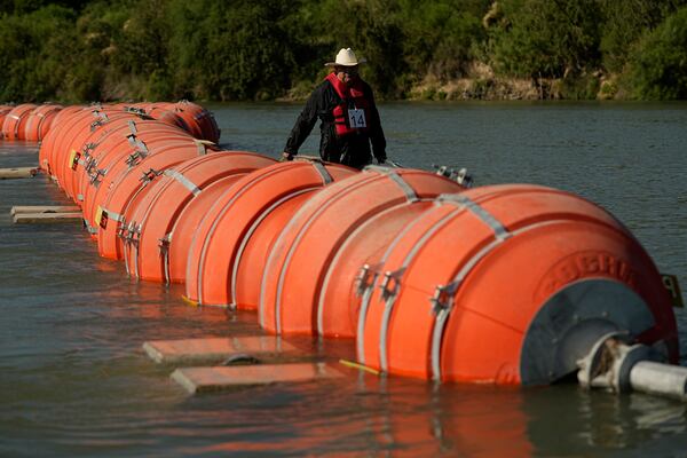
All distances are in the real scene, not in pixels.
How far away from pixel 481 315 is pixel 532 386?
0.55 m

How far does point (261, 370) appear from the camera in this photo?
9836mm

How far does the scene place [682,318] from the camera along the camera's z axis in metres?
12.1

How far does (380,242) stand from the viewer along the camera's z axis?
10508mm

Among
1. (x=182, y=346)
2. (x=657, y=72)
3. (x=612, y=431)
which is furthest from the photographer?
(x=657, y=72)

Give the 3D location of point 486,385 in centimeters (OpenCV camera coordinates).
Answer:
(85, 94, 907)

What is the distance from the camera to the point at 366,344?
31.9ft

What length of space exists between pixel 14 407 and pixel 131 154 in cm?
830

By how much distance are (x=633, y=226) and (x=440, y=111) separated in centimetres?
4714

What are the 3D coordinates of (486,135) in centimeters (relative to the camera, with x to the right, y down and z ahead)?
(418, -273, 4441)

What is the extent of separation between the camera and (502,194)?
376 inches

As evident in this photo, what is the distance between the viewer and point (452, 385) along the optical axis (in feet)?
30.0

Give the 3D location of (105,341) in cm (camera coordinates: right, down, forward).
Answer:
(-178, 85, 1136)

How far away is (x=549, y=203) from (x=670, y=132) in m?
35.4

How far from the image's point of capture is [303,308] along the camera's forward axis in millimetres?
10875

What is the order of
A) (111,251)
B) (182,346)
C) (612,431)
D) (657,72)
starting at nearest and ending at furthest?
1. (612,431)
2. (182,346)
3. (111,251)
4. (657,72)

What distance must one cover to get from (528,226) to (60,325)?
14.8ft

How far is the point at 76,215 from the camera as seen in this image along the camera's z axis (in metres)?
20.2

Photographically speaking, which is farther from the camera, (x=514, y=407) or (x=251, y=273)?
(x=251, y=273)

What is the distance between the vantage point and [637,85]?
237 feet

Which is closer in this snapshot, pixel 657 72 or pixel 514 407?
pixel 514 407

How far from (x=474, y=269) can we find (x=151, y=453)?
2229 millimetres

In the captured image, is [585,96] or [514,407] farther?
[585,96]
